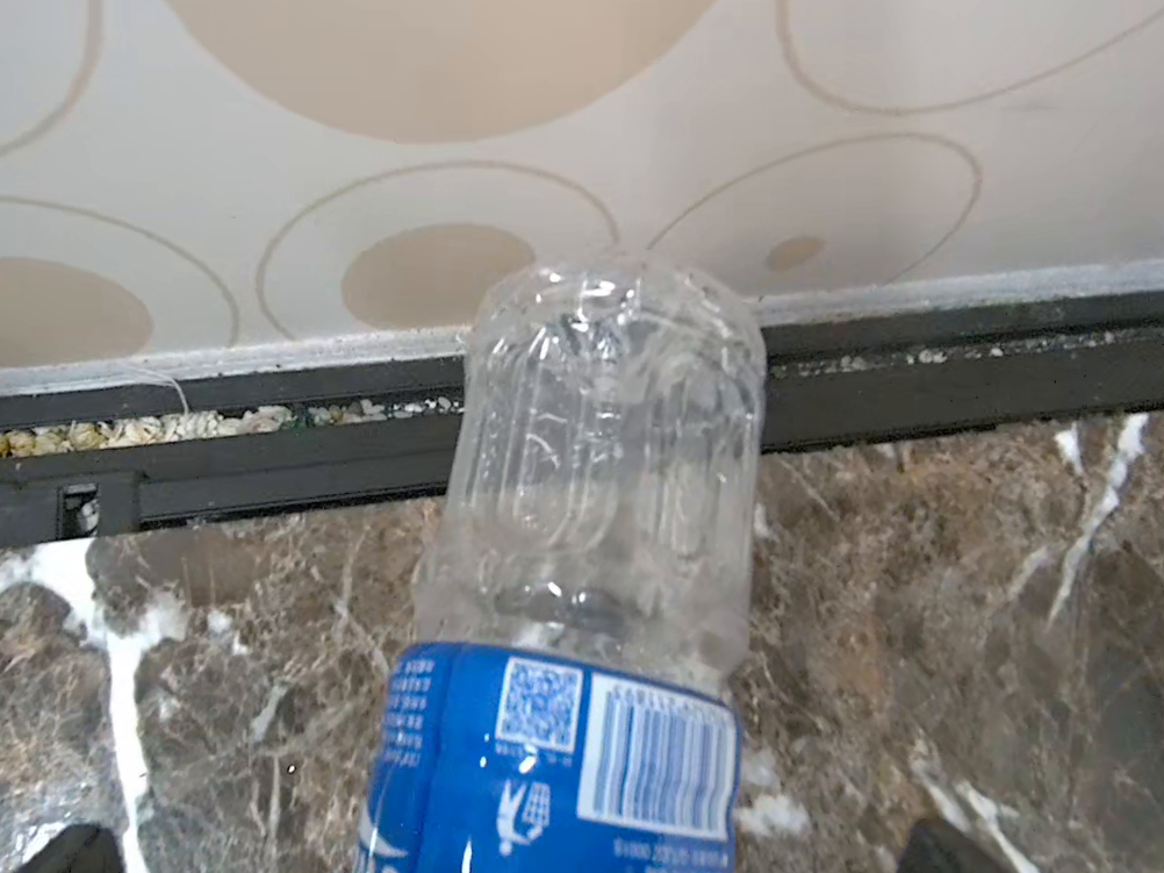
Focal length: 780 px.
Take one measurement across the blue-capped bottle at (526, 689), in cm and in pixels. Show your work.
Actual span ≈ 5.5 cm
Edge pixels: (391, 681), (722, 701)
Apparent span = √((722 - 391)² + (701 - 681)²) = 332 px
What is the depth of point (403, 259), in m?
0.21
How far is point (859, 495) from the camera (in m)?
0.20
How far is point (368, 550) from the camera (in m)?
0.18
